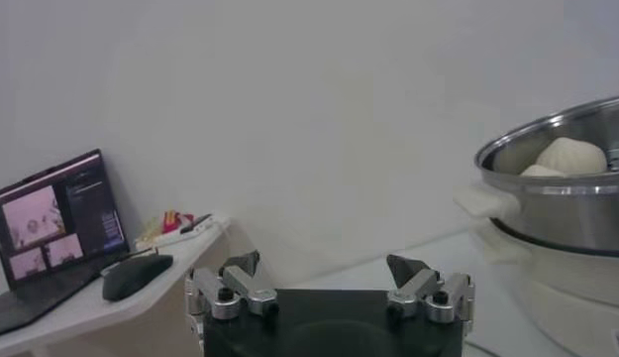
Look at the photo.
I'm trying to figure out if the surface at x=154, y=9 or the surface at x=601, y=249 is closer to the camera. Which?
The surface at x=601, y=249.
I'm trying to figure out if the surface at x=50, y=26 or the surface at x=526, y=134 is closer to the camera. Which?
The surface at x=526, y=134.
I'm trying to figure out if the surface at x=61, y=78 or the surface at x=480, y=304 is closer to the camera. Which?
The surface at x=480, y=304.
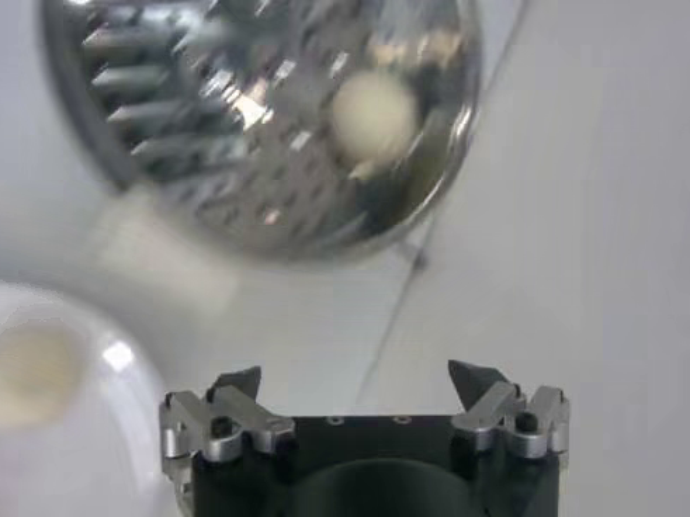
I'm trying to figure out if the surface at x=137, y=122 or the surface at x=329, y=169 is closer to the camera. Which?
The surface at x=137, y=122.
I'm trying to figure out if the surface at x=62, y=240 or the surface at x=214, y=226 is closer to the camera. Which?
The surface at x=214, y=226.
